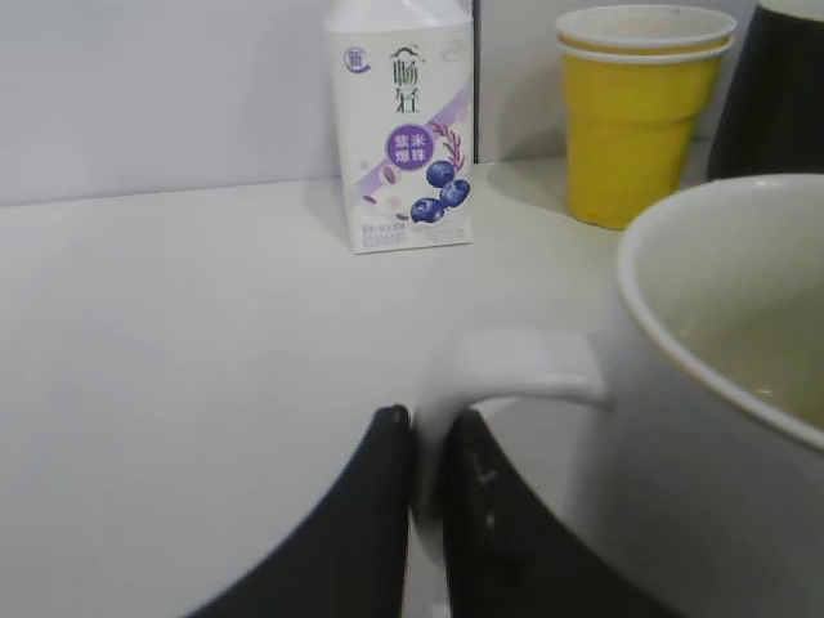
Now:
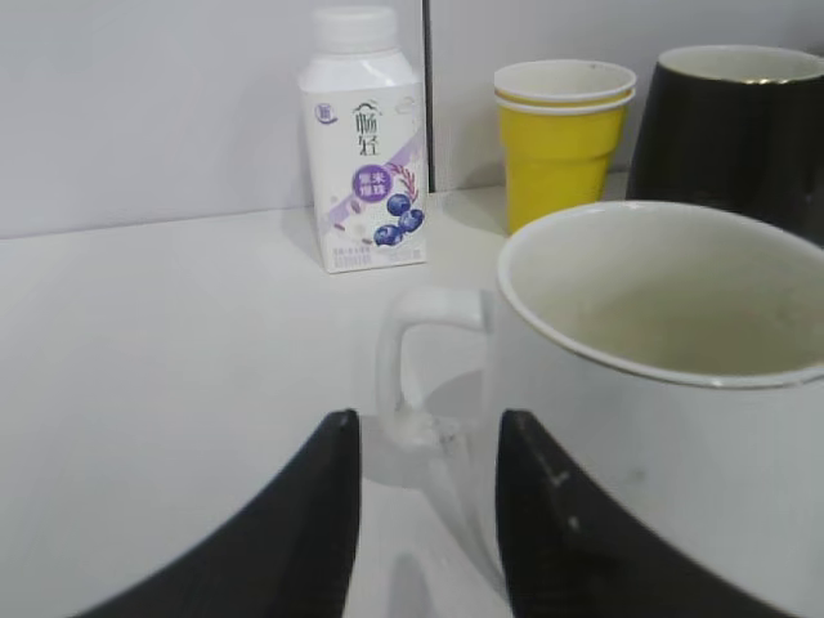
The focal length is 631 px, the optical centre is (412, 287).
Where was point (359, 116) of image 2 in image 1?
[397, 64]
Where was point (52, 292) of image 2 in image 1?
[40, 268]
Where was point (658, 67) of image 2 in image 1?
[759, 13]
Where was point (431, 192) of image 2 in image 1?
[476, 163]
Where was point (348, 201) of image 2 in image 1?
[380, 168]
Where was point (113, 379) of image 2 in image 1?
[98, 375]
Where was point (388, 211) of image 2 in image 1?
[427, 182]
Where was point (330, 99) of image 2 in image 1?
[362, 42]
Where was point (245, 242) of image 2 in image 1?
[262, 216]
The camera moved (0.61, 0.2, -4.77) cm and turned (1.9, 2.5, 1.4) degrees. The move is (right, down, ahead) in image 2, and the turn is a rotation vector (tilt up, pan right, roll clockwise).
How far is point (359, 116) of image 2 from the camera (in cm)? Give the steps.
In image 1: (397, 64)
Lens distortion: small
With the camera's turn undone = (397, 64) rotated by (-1.9, -2.5, -1.4) degrees = (365, 88)
Parallax in y = 88 - 116 = -28 px
Pixels from centre = 88 - 287 = -199 px
Depth = (focal length × move down - pixels from centre × move ahead) / parallax = (631 × 0.2 - (-199) × (-4.77)) / (-28) = (126.2 - 949.23) / (-28) = -823.03 / (-28) = 29.4 cm
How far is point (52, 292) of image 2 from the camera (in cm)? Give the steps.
In image 1: (40, 268)
Lens distortion: small
With the camera's turn undone = (40, 268) rotated by (-1.9, -2.5, -1.4) degrees = (2, 298)
Parallax in x = 2 - 52 = -50 px
Pixels from centre = 2 - 412 = -410 px
Depth = (focal length × move right - pixels from centre × move ahead) / parallax = (631 × 0.61 - (-410) × (-4.77)) / (-50) = (384.91 - 1955.7) / (-50) = -1570.79 / (-50) = 31.4 cm
